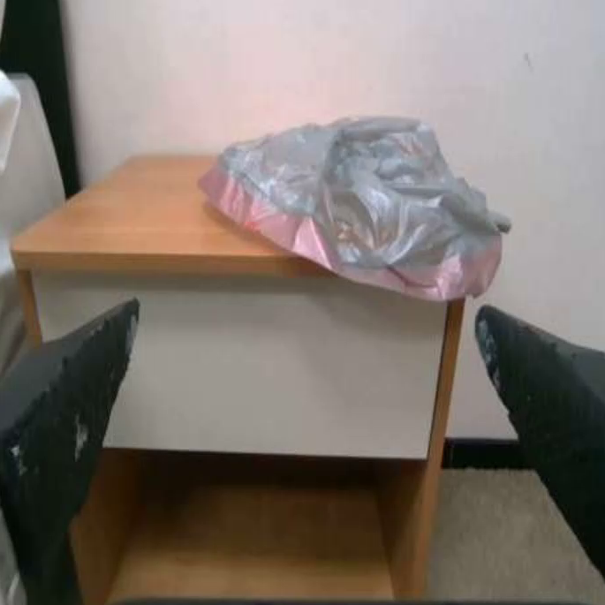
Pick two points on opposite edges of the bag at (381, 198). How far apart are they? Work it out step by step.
Actual size ≈ 21.8 cm
Edge pixels: (255, 139), (501, 255)
Size in pixels = √((501 - 255)² + (255 - 139)²) = 272 px
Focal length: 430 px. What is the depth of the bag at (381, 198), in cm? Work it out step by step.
Distance from the camera = focal length × actual size / size in pixels = 430 × 21.8 / 272 = 34.5 cm
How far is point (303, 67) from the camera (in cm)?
60.7
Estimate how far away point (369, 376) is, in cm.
38.8
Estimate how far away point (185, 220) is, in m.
0.406
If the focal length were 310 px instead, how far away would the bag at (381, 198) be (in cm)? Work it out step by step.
Distance from the camera = focal length × actual size / size in pixels = 310 × 21.8 / 272 = 24.8 cm
